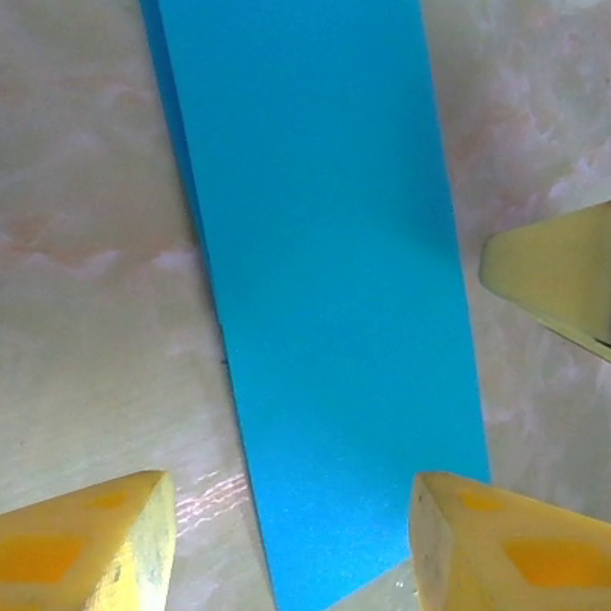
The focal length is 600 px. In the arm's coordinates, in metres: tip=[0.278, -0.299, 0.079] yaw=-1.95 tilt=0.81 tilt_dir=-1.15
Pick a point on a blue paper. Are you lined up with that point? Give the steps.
Blue paper: pixel (282, 14)
Spot straight below the gripper: (138, 405)
Gap right in the picture ~ 0.040 m
Gap up in the picture ~ 0.108 m
Picture right, in the arm's axes = (cos(yaw), sin(yaw)) = (cos(-1.95), sin(-1.95)) = (-0.370, -0.929)
Picture up, in the arm's axes = (-sin(yaw), cos(yaw)) = (0.929, -0.370)
Move = gap right * picture right + gap up * picture up = 0.040 * (-0.370, -0.929) + 0.108 * (0.929, -0.370) = (0.086, -0.077) m
Goal = tip + move = (0.278, -0.299) + (0.086, -0.077) = (0.364, -0.376) m
Distance to move = sqrt(0.086**2 + (-0.077)**2) = 0.115 m
Lined up (within 0.02 m)? 0.115 >= 0.02, so no
